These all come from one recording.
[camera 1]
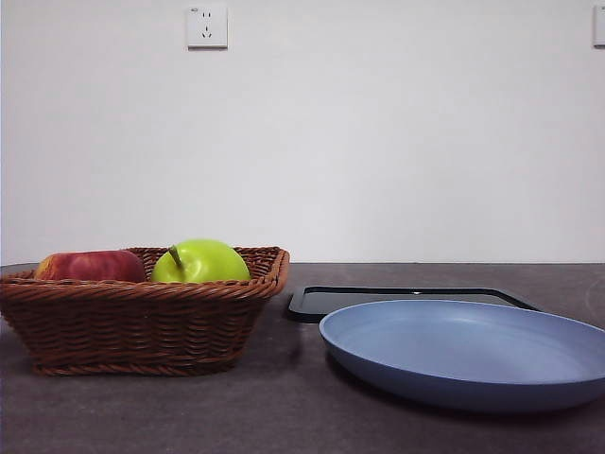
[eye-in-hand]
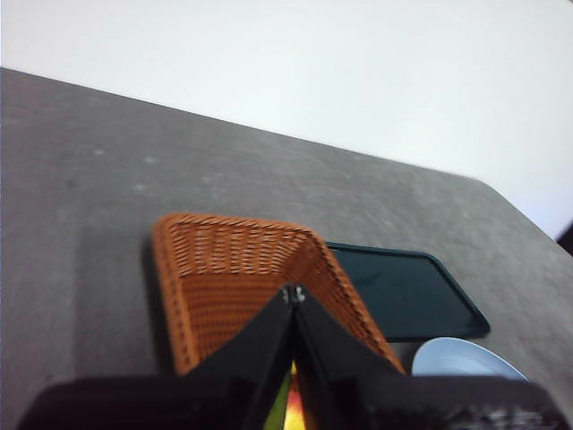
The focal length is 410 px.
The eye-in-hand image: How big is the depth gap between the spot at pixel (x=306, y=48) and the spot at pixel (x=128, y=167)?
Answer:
22.0 centimetres, approximately.
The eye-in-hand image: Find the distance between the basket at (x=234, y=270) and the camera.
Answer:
Somewhere near 45.3 centimetres.
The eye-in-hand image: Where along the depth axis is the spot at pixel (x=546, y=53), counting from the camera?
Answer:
It's roughly 94.2 centimetres from the lens.
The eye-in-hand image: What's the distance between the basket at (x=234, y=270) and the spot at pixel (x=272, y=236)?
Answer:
I'd say 5.8 centimetres.
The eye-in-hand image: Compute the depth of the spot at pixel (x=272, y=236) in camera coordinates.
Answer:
Depth: 46.6 centimetres.
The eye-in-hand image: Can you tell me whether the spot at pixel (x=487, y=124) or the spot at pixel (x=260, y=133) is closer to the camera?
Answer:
The spot at pixel (x=260, y=133), by the look of it.
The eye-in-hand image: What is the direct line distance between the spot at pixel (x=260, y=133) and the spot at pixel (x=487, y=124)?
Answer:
~60.0 centimetres
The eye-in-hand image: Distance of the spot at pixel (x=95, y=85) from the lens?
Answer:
69.5 centimetres or so.
